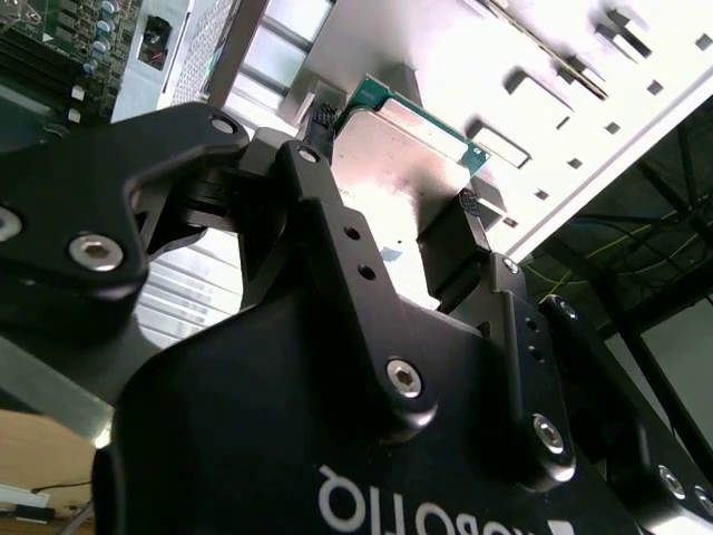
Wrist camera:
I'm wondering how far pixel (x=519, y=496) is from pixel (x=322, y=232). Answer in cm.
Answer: 5.8 cm
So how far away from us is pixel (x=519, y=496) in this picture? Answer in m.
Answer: 0.073 m
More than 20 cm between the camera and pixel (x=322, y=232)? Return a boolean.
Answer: false
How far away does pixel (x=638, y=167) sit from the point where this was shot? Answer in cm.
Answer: 129.7 cm
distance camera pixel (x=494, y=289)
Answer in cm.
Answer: 11.8 cm
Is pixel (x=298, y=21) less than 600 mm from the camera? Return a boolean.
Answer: true
